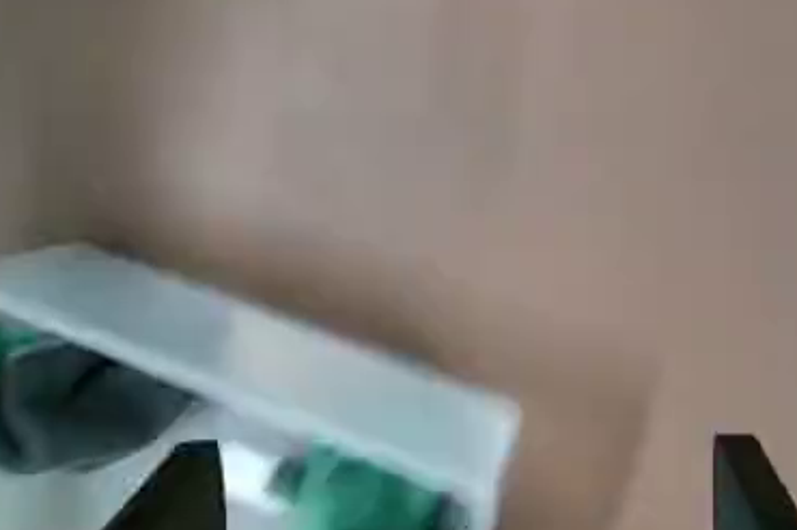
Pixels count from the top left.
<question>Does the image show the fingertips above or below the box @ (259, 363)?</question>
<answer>below</answer>
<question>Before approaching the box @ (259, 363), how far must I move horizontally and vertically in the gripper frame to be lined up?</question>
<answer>13.4 cm left and 9.4 cm down</answer>
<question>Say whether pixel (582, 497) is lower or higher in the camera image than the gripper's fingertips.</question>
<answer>lower</answer>
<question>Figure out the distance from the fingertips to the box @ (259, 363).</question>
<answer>around 32.8 cm</answer>
